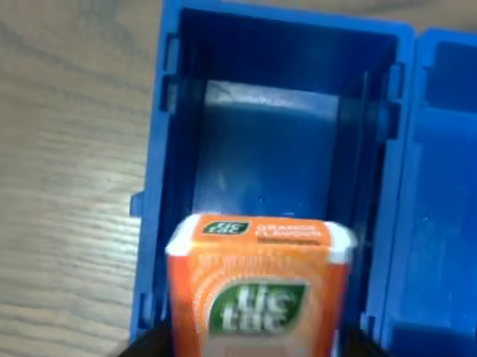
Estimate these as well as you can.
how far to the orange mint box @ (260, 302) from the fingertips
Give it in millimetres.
23 mm
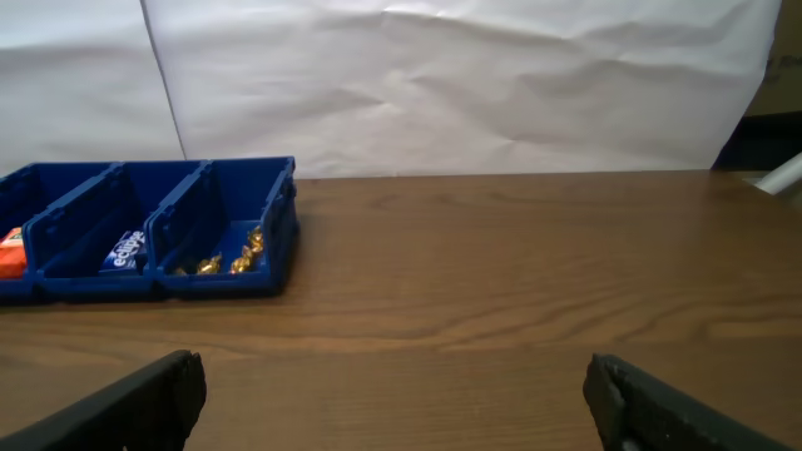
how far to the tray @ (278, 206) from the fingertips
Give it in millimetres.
321 mm
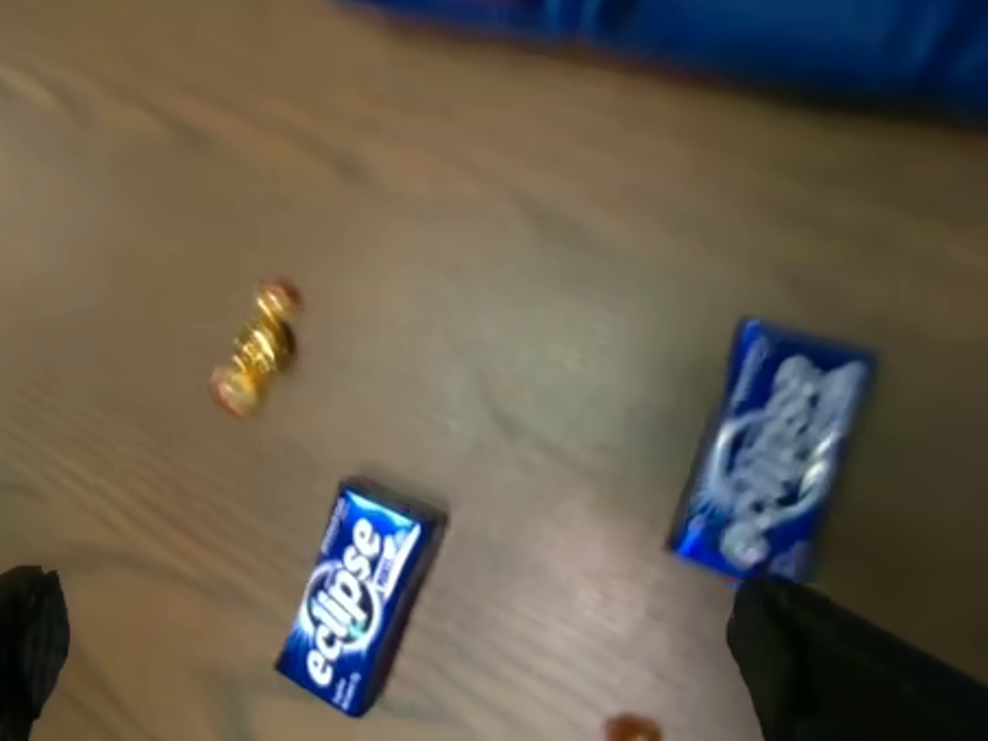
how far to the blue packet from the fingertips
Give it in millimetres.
160 mm
